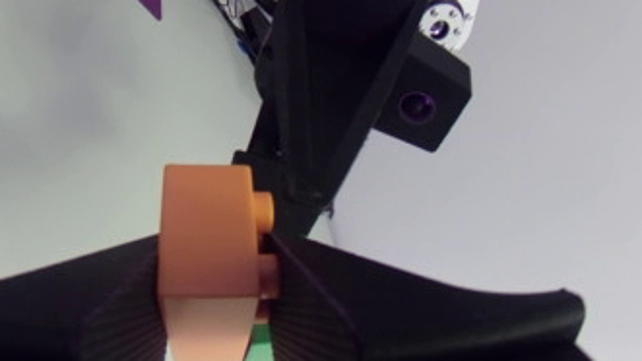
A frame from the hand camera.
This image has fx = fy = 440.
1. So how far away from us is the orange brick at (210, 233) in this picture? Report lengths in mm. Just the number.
102
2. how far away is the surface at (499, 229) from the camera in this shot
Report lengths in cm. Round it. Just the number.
77
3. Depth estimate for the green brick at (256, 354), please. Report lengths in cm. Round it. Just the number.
13
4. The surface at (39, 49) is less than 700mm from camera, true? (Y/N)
Y
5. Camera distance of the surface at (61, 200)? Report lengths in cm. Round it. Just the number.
25
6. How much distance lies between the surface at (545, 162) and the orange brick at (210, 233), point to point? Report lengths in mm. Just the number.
816
